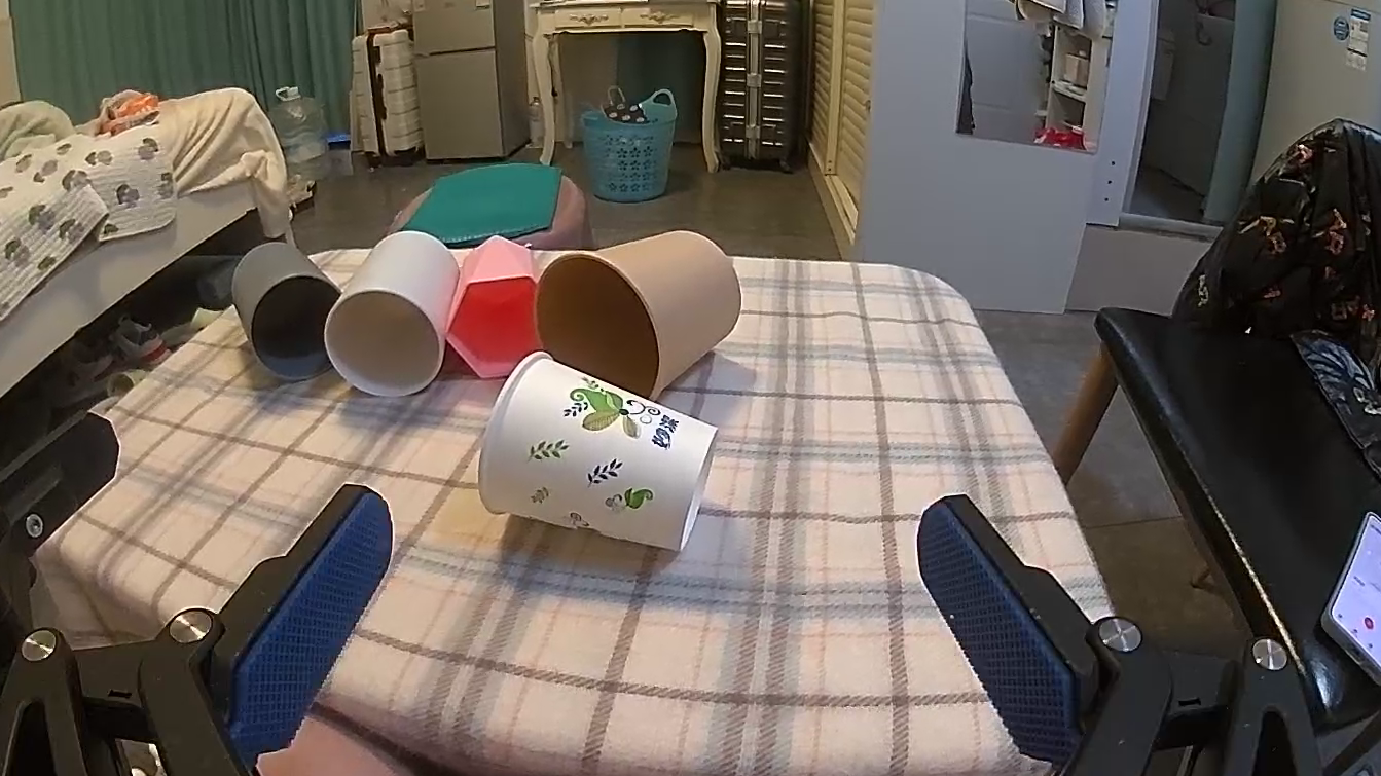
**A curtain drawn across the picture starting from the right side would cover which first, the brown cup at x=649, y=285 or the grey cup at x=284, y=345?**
the brown cup

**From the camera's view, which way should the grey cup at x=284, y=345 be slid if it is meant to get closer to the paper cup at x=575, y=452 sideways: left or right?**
right

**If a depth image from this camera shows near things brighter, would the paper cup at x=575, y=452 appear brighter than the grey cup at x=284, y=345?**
yes

